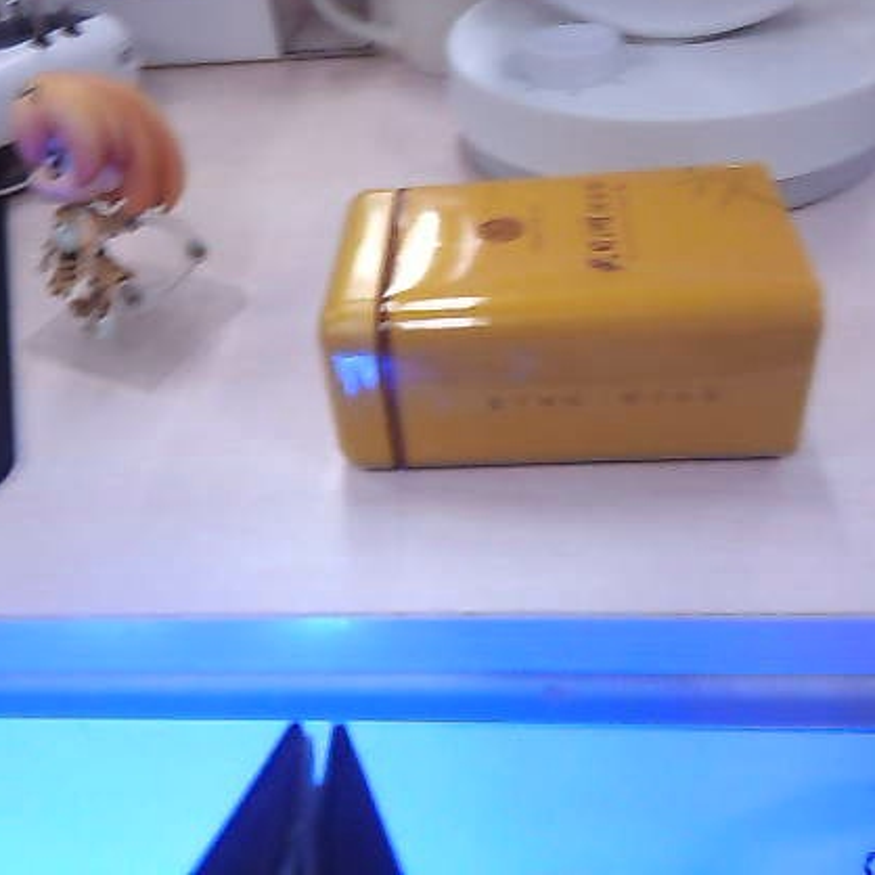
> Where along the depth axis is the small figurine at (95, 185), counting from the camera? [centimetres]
32.0 cm
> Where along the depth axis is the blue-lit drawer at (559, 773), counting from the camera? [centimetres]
30.5 cm
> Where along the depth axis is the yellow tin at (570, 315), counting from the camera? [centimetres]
25.2 cm
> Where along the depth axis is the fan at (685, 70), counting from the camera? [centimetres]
38.6 cm
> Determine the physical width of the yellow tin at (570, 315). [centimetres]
8.9 cm
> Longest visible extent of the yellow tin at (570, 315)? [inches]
5.2 in
